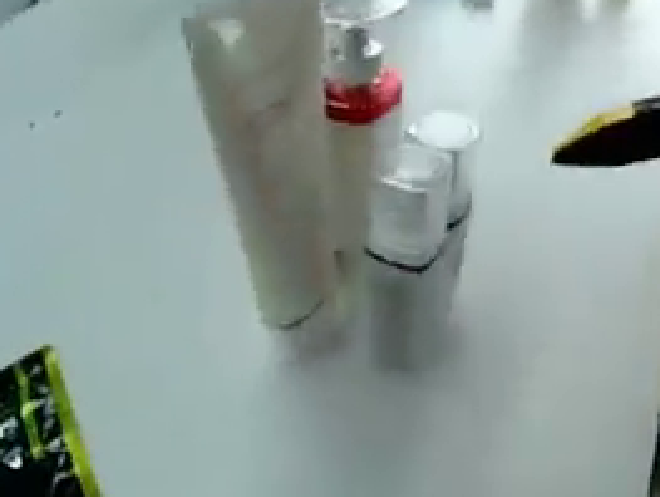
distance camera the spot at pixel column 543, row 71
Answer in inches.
Roughly 20.5 in.

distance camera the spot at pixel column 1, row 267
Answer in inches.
Roughly 13.8 in.

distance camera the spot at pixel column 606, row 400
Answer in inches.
Roughly 9.6 in.

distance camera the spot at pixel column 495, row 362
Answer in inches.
Roughly 10.5 in.

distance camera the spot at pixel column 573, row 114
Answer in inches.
Roughly 17.8 in.

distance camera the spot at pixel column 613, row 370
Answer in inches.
Roughly 10.1 in.

